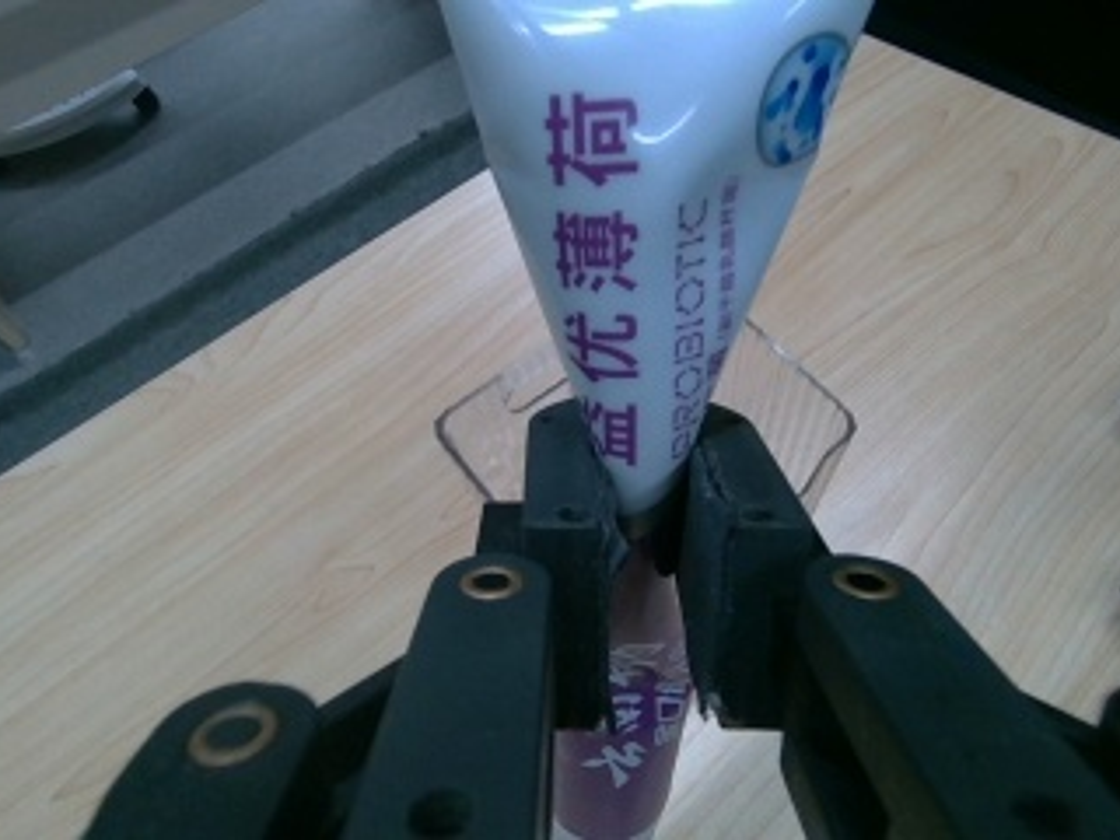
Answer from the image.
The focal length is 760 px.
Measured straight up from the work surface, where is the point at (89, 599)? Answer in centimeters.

Its height is 0.0 cm.

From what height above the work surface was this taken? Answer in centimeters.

It's 31.8 cm up.

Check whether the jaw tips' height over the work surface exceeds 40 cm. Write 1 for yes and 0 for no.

0

